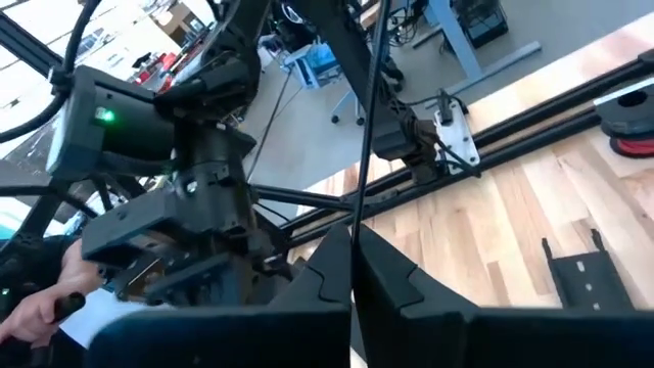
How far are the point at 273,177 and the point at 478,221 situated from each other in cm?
256.1

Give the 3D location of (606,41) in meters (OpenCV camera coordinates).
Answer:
(0.455, -0.227, 0.530)

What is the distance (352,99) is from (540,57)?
4.650 feet

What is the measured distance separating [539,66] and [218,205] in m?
2.068

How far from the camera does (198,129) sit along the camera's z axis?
0.863ft

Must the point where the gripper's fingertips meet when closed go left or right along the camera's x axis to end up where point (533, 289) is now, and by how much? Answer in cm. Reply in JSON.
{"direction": "right", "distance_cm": 23.0}

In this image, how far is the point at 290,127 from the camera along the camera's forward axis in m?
3.466

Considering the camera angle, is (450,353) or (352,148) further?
(352,148)

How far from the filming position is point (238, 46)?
28.9 cm

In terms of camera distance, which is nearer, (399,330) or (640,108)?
(399,330)

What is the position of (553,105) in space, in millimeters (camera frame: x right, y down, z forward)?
(344, -114, 495)

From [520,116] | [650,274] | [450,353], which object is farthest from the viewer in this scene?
[520,116]

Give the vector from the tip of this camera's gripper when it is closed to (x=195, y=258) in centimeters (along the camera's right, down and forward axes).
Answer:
(-8.7, 2.7, 8.4)

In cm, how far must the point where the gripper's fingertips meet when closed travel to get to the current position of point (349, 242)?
2.3

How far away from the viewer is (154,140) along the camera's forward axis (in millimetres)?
234

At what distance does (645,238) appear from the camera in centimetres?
34.1

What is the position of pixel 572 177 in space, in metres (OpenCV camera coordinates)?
(0.325, -0.005, 0.430)

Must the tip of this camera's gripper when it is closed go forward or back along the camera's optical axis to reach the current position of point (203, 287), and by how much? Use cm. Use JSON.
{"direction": "forward", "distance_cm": 8.6}

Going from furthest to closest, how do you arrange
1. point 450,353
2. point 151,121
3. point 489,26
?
point 489,26
point 151,121
point 450,353

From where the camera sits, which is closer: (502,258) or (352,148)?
(502,258)

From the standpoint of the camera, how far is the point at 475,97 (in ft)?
6.330

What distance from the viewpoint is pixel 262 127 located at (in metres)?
3.993

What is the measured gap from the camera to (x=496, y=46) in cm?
212.6

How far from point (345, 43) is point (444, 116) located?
27.7cm

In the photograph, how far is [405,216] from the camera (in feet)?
1.912

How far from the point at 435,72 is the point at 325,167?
3.480ft
